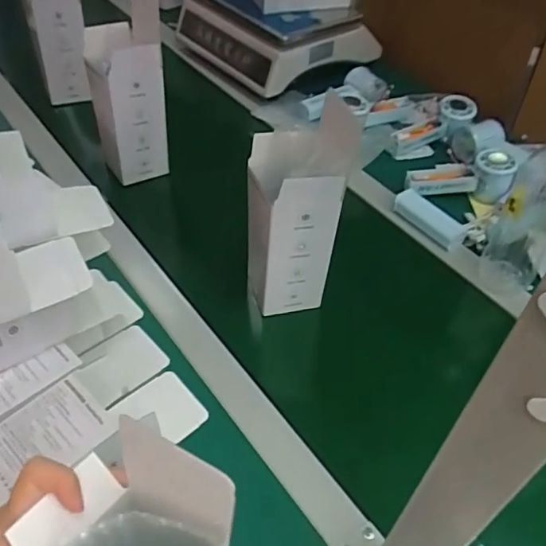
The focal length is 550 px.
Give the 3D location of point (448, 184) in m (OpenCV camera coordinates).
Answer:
(0.256, -0.129, 0.807)

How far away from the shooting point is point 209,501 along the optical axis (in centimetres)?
28.1

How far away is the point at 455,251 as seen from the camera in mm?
736

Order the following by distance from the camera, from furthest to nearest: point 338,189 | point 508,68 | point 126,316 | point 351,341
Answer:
point 508,68
point 351,341
point 126,316
point 338,189

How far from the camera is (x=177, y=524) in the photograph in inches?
11.93

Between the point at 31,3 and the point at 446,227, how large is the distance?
696 millimetres

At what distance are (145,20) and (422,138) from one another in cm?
46.0

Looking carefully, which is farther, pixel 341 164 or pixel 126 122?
pixel 126 122

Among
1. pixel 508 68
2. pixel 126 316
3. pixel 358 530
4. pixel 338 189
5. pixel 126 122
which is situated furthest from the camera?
pixel 508 68

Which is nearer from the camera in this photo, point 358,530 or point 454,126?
point 358,530

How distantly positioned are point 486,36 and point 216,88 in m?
0.590

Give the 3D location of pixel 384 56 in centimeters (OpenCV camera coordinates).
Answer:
(22.8, -44.4, 113.6)

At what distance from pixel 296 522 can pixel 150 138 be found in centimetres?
52.1

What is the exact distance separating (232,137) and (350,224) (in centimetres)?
57.0

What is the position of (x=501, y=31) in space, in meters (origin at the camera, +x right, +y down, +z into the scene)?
(0.488, -0.515, 1.179)

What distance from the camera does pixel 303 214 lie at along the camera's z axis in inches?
21.63

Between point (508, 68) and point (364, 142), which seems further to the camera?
point (508, 68)

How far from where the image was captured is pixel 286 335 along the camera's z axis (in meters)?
0.836

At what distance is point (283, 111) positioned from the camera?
3.166 feet

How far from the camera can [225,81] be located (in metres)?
1.065

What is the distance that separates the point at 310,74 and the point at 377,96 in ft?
0.446

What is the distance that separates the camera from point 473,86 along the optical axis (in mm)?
1254

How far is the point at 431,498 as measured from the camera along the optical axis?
302 mm
